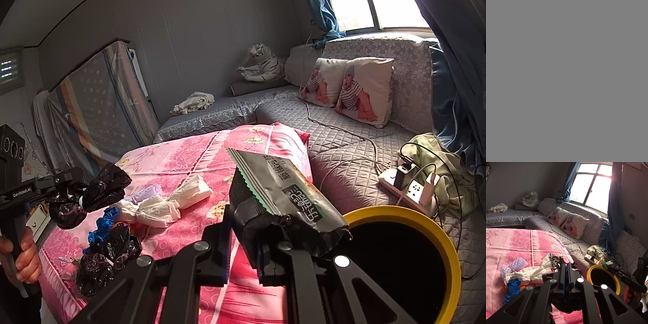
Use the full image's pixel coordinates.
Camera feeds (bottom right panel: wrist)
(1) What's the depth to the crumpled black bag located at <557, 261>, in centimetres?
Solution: 15.3 cm
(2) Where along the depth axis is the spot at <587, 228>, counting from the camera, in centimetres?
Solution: 121.8 cm
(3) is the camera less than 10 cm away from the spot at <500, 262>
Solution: No
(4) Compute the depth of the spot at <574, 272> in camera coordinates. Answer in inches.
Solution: 4.0 in
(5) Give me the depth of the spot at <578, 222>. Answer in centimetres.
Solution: 115.9 cm
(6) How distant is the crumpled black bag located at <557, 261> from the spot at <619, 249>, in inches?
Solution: 43.1 in
